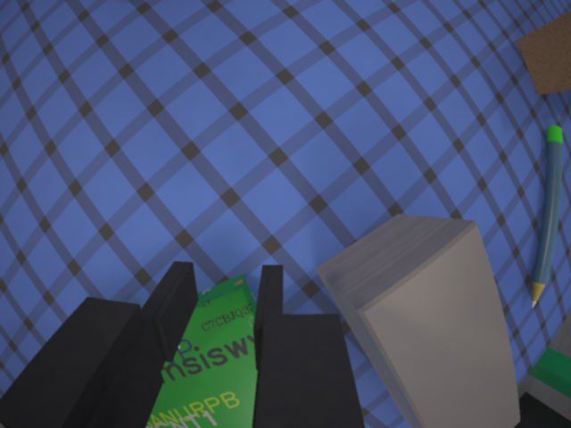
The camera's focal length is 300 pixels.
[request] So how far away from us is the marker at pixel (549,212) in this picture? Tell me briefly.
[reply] Estimated at 5.7 inches.
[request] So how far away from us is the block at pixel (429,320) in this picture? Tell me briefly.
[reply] 3.1 inches or so.
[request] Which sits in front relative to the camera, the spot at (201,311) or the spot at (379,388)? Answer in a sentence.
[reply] The spot at (201,311) sits closer.
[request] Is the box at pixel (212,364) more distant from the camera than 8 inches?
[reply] no
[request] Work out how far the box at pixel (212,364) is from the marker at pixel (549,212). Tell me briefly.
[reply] 8.6 inches
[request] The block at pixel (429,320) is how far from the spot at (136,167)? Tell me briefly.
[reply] Roughly 5.1 inches in a straight line.
